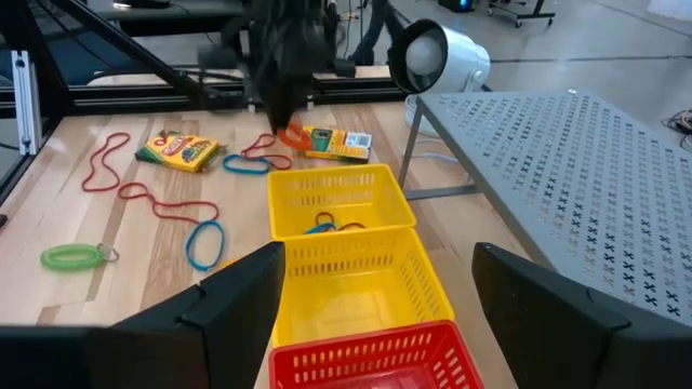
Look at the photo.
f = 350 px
[request] If I want the fingers aimed exactly at the red basket at (412,357), how do I shift them without going forward? No need to be exact. Write numbers in words.
[reply] right by forty-seven millimetres; down by one hundred eighty-four millimetres
[request] how far the yellow basket at (354,192) from gripper fingers
No need to be exact. Write numbers in words.
[reply] three hundred fifty-five millimetres
